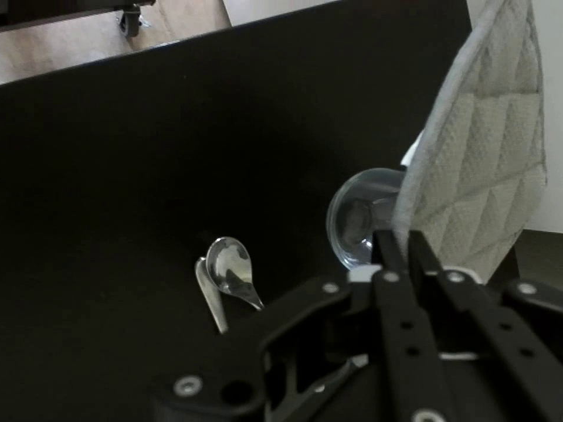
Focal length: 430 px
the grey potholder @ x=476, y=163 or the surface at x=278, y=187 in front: the grey potholder @ x=476, y=163
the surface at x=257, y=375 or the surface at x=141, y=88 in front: the surface at x=257, y=375
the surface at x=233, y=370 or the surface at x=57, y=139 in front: the surface at x=233, y=370
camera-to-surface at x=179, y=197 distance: 0.306 metres
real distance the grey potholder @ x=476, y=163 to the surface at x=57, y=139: 0.235 metres
